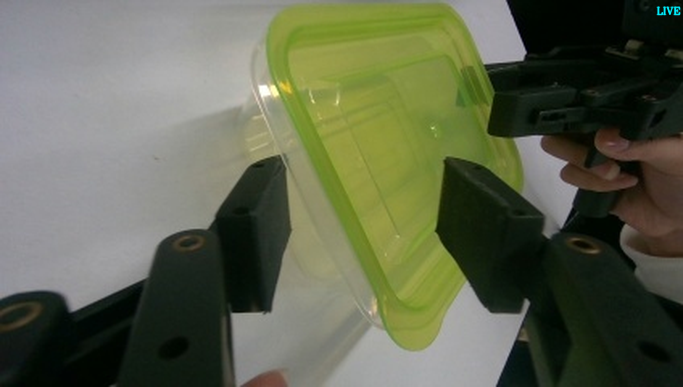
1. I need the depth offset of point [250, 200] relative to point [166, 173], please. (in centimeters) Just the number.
-3.8
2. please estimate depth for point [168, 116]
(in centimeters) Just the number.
12.2
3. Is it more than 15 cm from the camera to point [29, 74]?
No
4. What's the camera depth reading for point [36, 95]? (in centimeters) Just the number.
9.8
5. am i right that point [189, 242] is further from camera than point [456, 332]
No
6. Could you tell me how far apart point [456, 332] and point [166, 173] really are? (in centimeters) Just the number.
18.5
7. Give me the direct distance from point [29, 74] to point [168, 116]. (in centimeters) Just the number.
3.7
